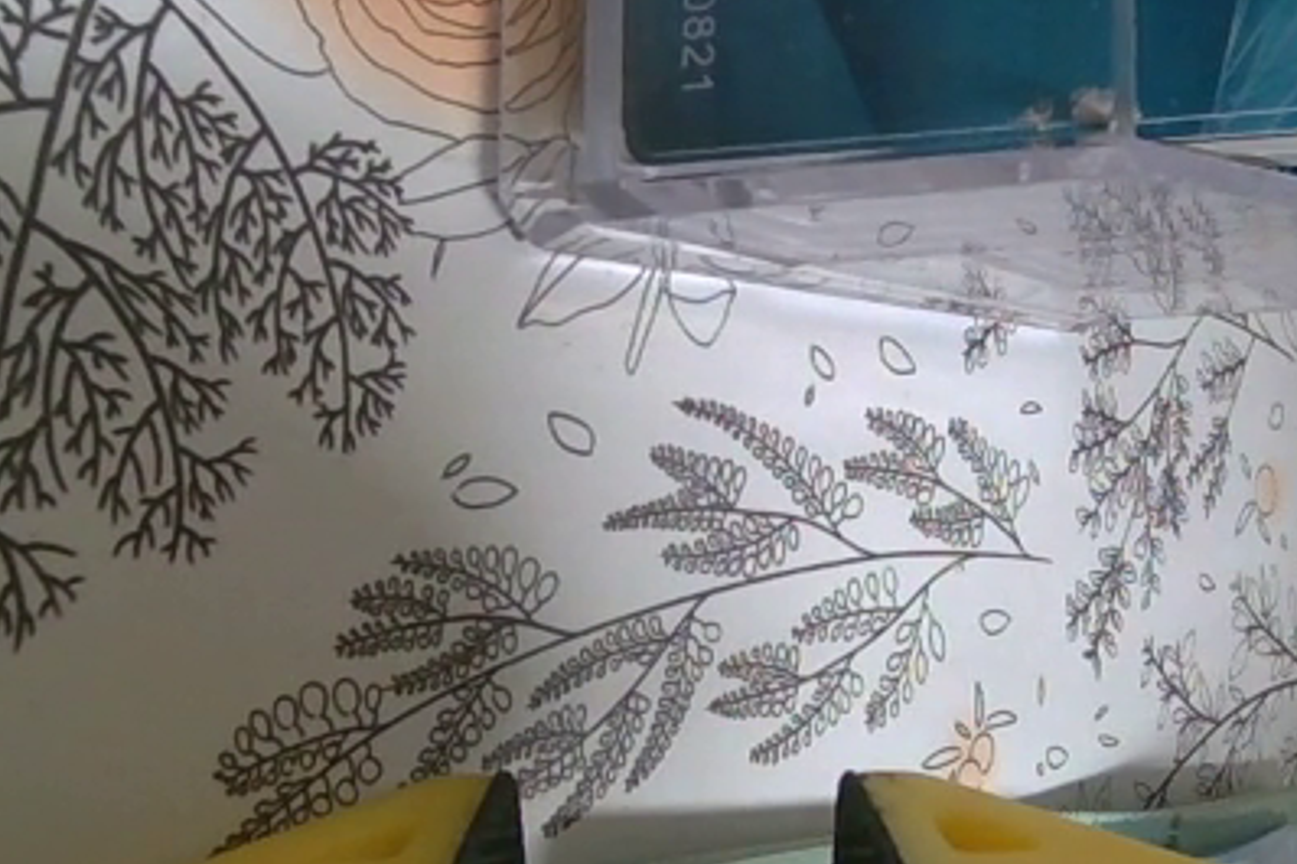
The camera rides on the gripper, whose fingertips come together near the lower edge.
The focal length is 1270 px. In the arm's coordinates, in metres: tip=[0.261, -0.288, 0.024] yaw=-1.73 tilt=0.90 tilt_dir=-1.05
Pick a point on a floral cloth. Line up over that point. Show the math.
Floral cloth: pixel (125, 477)
Where the gripper would land: (540, 788)
Error right in the image: about -0.035 m
Error up in the image: about 0.027 m
Image right, in the arm's axes = (cos(yaw), sin(yaw)) = (cos(-1.73), sin(-1.73)) = (-0.159, -0.987)
Image up, in the arm's axes = (-sin(yaw), cos(yaw)) = (0.987, -0.159)
Move = error right * image right + error up * image up = -0.035 * (-0.159, -0.987) + 0.027 * (0.987, -0.159) = (0.032, 0.030) m
Goal = tip + move = (0.261, -0.288) + (0.032, 0.030) = (0.293, -0.258) m
Length of the move = sqrt(0.032^2 + 0.030^2) = 0.044 m
Lined up to begin with (within 0.02 m)? 0.044 >= 0.02, so no
